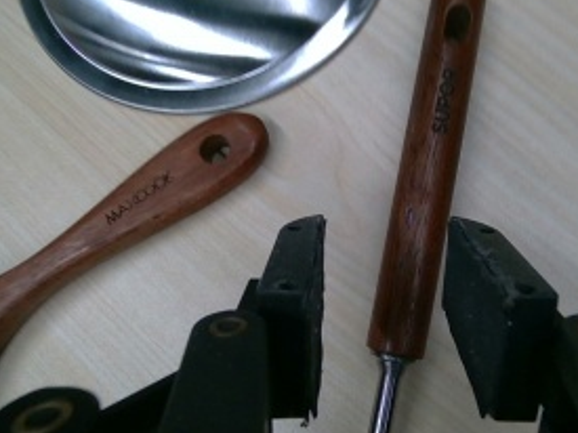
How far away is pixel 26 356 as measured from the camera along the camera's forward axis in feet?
0.546

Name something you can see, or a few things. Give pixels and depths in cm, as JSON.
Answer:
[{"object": "ladle", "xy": [421, 167], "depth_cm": 13.9}, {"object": "spoon", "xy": [120, 213], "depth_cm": 15.4}, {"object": "stand", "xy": [200, 30], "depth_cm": 16.9}]

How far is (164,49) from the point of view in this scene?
171 millimetres

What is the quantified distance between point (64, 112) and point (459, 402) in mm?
172

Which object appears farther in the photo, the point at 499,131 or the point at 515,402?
the point at 499,131

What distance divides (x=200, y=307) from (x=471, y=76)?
4.65 inches

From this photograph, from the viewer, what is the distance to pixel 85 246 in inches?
6.11

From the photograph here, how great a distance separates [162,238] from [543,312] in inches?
5.05

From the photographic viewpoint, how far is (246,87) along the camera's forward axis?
16.5 centimetres

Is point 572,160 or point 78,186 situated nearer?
point 572,160

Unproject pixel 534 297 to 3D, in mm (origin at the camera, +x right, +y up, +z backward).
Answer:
(37, -12, -66)

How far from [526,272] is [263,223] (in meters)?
0.099

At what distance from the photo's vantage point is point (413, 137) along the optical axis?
142 mm

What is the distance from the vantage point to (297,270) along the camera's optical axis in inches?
3.12

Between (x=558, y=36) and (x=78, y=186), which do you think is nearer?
(x=558, y=36)

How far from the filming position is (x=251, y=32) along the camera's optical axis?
166 mm

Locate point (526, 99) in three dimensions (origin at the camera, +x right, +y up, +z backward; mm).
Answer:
(82, 40, -149)

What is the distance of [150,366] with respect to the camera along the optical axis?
158 millimetres
